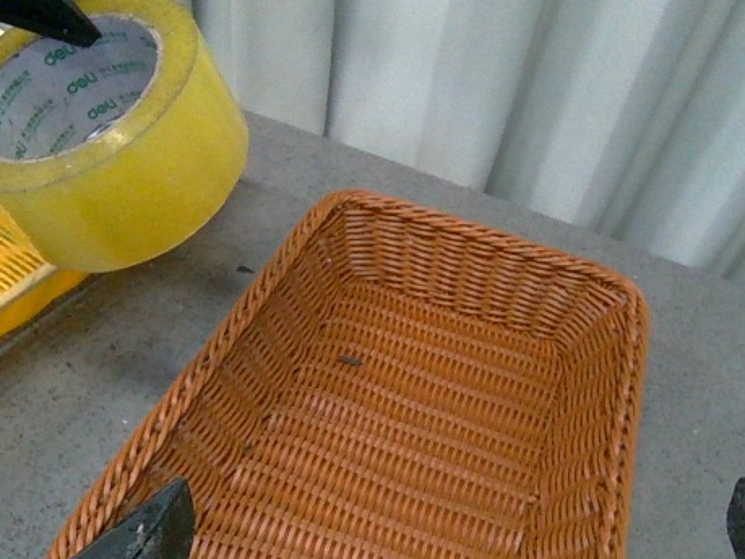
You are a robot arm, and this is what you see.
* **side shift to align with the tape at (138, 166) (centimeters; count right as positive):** -10.0
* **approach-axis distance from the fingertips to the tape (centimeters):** 15.4
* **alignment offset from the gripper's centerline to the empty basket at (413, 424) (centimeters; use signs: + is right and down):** [0.1, 17.4]
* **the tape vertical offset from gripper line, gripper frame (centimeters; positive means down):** -1.2
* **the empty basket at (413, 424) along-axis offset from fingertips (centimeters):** 25.4
